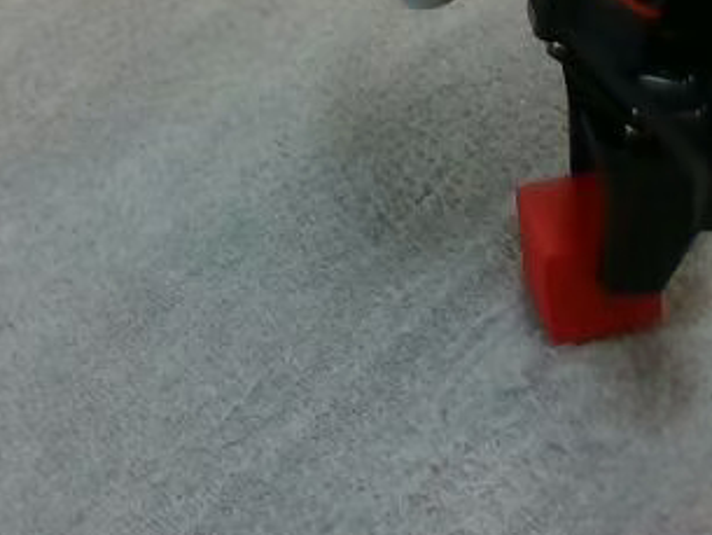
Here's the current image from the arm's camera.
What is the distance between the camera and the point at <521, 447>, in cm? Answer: About 38.6 centimeters.
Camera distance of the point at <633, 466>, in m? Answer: About 0.376 meters from the camera.
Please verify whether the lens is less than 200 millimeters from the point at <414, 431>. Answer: No.
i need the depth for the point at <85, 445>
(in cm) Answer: Roughly 40.8 centimeters from the viewpoint.
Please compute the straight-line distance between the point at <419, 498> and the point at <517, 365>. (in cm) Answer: roughly 5.4 centimeters
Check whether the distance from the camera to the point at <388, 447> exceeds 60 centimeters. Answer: No.
